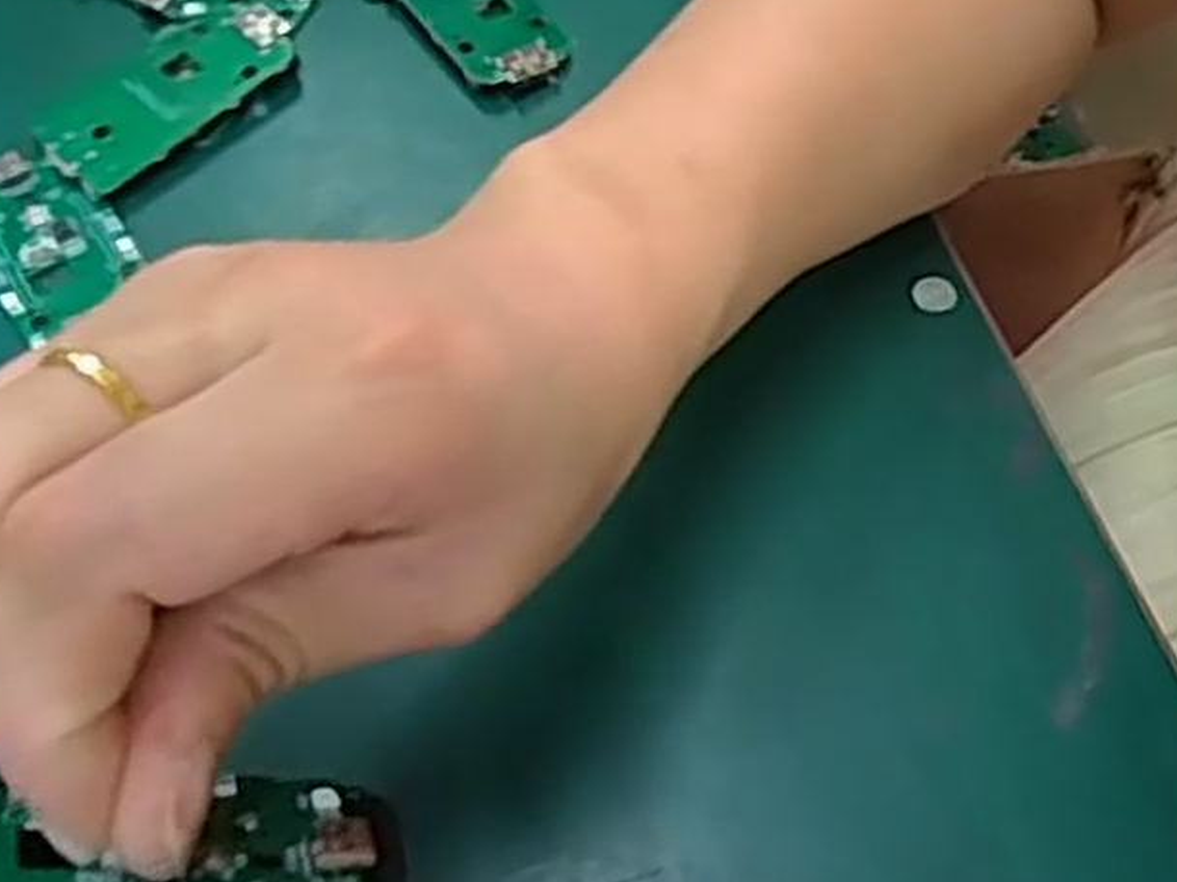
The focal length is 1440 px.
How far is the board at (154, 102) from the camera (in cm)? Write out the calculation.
Opposite edges: (59, 169), (282, 15)
Physical size ≈ 6.7 cm
Size in pixels = sqrt((282 - 59)^2 + (169 - 15)^2) = 271 px
Depth = focal length * physical size / size in pixels = 1440 * 6.7 / 271 = 35.6 cm
